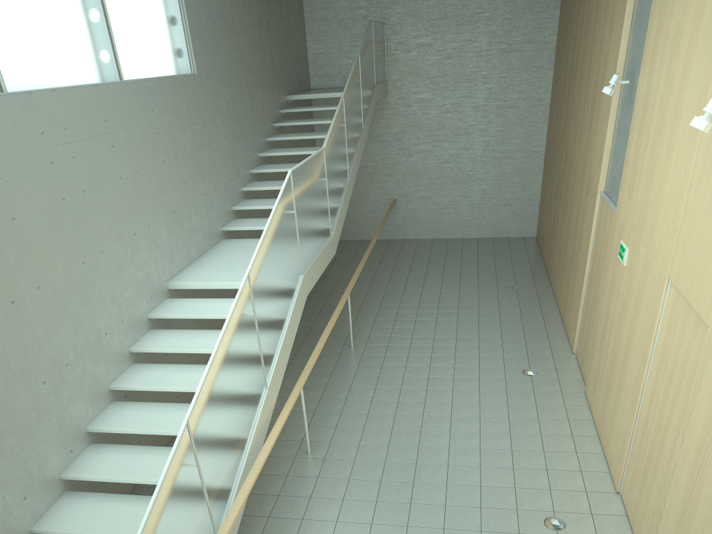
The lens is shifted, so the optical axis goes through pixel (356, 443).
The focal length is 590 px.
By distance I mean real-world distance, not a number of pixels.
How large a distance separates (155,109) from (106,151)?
115cm

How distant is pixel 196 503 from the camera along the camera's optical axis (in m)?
3.91

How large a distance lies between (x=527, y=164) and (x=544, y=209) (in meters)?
1.17

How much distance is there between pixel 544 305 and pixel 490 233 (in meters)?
4.17

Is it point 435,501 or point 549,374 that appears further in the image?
point 549,374

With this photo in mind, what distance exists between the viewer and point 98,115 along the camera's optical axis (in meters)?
5.19

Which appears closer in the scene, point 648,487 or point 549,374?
point 648,487

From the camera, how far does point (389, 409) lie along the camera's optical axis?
7.02m

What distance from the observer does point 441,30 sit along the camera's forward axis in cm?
1103

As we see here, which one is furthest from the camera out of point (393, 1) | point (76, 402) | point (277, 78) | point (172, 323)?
point (393, 1)

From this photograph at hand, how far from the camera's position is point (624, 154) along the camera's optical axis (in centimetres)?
599

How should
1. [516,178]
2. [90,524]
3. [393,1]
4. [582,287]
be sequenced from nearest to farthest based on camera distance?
[90,524] → [582,287] → [393,1] → [516,178]

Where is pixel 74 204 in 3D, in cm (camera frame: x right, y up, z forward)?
(-235, 199, 492)

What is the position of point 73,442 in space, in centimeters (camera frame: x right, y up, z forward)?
(-241, 1, 504)

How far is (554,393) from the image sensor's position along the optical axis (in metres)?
7.09

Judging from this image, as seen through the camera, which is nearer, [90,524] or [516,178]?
[90,524]

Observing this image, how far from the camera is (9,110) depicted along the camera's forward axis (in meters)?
4.19

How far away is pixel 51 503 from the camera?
480 cm

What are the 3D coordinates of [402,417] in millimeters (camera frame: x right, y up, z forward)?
(544, 305, 6847)

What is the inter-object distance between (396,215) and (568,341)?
20.5 ft

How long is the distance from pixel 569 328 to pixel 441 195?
5.82 metres

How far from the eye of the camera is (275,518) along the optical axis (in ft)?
18.0

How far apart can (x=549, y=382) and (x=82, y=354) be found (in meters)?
5.26
